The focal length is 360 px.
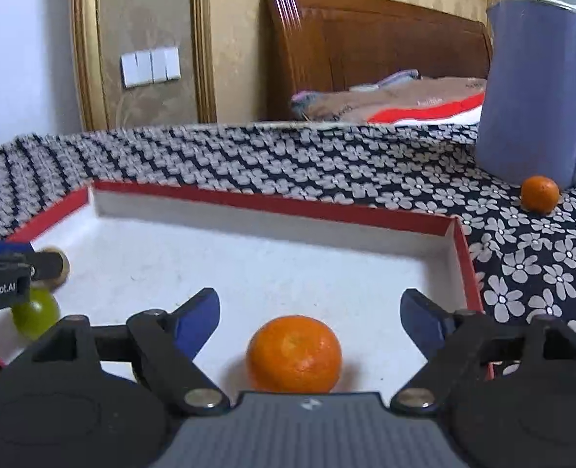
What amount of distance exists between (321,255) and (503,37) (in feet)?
1.181

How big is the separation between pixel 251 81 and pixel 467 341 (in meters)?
1.239

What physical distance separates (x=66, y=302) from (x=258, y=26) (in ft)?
3.821

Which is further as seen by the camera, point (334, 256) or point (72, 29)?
point (72, 29)

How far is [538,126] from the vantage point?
0.336 metres

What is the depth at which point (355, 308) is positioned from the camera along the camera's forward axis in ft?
0.706

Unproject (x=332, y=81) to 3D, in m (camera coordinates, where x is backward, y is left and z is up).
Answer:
(-1.229, -0.156, 0.552)

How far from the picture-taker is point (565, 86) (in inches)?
11.87

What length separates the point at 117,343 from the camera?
8.4 cm

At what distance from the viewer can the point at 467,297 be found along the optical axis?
18.3 cm

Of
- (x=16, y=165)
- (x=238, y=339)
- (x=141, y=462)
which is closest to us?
(x=141, y=462)

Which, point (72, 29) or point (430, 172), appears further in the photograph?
point (72, 29)

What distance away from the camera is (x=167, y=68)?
0.942 metres

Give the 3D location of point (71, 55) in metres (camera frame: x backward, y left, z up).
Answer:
(-0.811, 0.632, 0.492)

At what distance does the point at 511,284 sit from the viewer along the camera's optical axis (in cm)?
21.9

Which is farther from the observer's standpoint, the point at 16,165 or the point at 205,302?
the point at 16,165

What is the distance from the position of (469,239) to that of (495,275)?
5.7 centimetres

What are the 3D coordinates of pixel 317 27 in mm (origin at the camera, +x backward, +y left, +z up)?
(-1144, -100, 733)

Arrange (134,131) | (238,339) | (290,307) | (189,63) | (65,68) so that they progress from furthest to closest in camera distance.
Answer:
(189,63)
(65,68)
(134,131)
(290,307)
(238,339)

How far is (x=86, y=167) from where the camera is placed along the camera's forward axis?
459 millimetres

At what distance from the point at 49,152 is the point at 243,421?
656 mm

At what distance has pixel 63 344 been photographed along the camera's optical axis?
7.7cm

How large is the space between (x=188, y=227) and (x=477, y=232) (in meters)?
0.243
